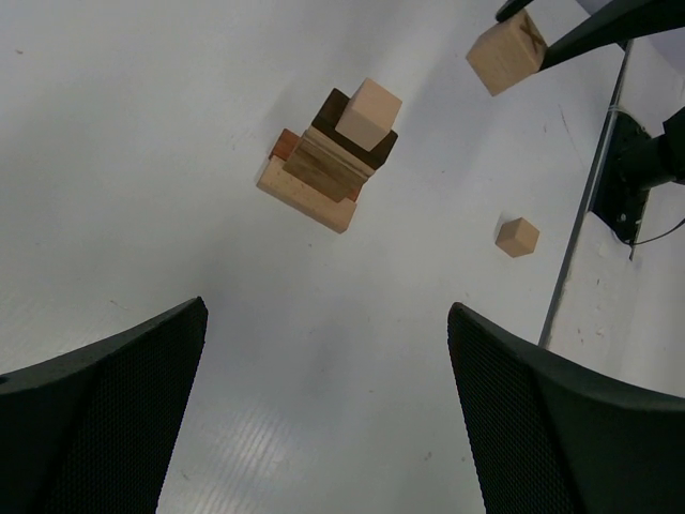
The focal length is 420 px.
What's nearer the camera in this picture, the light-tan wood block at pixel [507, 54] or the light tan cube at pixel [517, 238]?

light-tan wood block

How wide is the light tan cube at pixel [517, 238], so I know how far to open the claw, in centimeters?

4.2

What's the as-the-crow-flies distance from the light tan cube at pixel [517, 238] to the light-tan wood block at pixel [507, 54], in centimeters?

25.9

